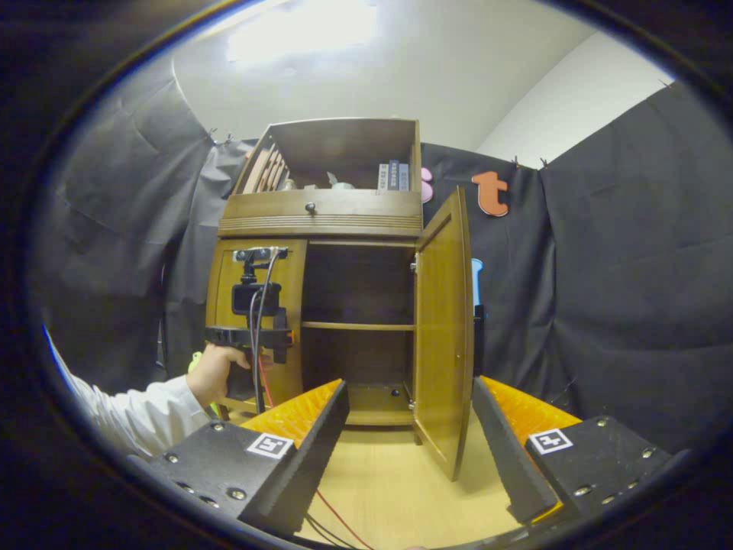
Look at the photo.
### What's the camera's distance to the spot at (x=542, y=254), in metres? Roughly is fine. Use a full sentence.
The camera sees the spot at (x=542, y=254) at a depth of 0.89m.

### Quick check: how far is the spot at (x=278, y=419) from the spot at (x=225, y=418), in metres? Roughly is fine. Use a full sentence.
The straight-line distance between the spot at (x=278, y=419) and the spot at (x=225, y=418) is 0.68m.

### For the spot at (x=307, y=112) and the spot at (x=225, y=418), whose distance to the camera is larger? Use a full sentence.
Comparing the spot at (x=307, y=112) with the spot at (x=225, y=418), the object at greater depth is the spot at (x=307, y=112).

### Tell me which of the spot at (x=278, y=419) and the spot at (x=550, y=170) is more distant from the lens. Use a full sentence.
Between the spot at (x=278, y=419) and the spot at (x=550, y=170), the more distant from the lens is the spot at (x=550, y=170).

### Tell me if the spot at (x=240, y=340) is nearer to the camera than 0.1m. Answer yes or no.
no

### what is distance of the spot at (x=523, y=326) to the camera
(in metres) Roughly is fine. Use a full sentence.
Relative to the camera, the spot at (x=523, y=326) sits at a depth of 0.84m.

